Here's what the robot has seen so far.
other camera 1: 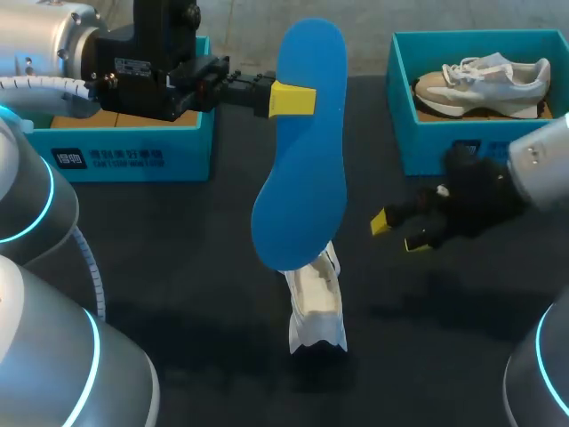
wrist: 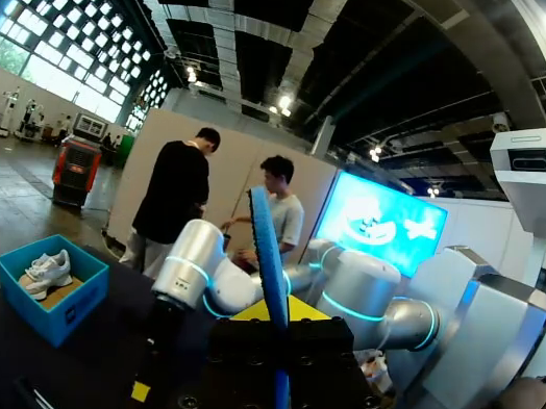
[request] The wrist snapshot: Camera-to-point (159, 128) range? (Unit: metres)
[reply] 2.26
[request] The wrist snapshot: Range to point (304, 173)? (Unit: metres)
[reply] 2.19
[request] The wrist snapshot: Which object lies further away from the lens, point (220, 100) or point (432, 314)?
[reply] point (220, 100)
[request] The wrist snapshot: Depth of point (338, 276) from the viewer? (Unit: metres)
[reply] 0.34
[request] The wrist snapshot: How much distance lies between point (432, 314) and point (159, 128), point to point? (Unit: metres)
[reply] 2.80
